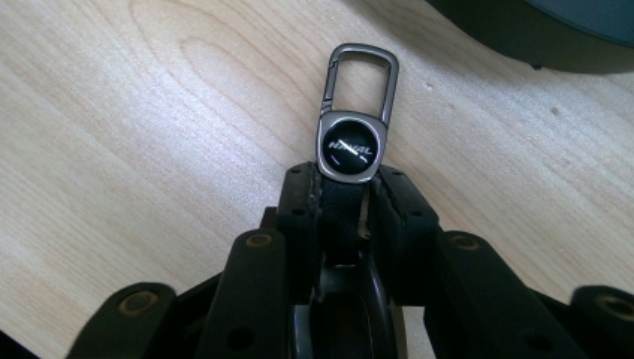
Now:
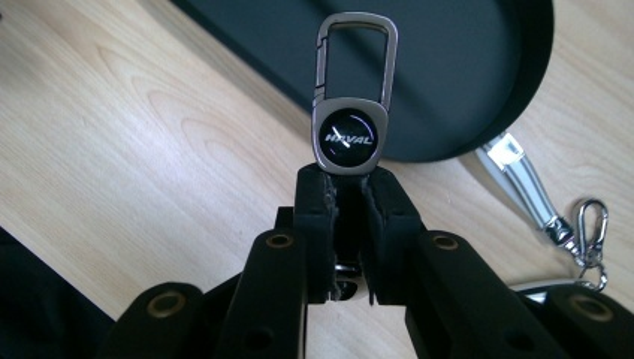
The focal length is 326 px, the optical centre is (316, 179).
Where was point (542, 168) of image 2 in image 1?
out of view
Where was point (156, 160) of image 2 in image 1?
[90, 86]
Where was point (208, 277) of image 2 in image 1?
hidden
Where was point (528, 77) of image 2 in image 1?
out of view
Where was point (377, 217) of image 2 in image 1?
on the gripper
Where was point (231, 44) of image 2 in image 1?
out of view
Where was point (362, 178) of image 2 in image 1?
on the gripper
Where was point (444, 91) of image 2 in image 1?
out of view
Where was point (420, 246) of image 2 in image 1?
on the gripper
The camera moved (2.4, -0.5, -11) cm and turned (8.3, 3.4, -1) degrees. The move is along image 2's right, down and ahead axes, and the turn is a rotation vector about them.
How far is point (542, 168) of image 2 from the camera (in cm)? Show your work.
Same point in image 1: out of view, so can't triangulate
Depth by eye ≈ 21.7 cm
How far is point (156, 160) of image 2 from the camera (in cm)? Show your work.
Same point in image 1: (90, 86)
Lens distortion: small
Without the rotation = (90, 86) rotated by (-8.3, -3.4, 1) degrees = (69, 128)
Shift in x = 69 − 156 = -87 px
Pixels from centre = 69 − 316 = -247 px
Depth = (focal length × move right − pixels from centre × move ahead) ÷ shift = (326 × 2.4 − (-247) × (-11)) ÷ (-87) = (782.4 − 2717) ÷ (-87) = -1934.6 ÷ (-87) = 22.2 cm
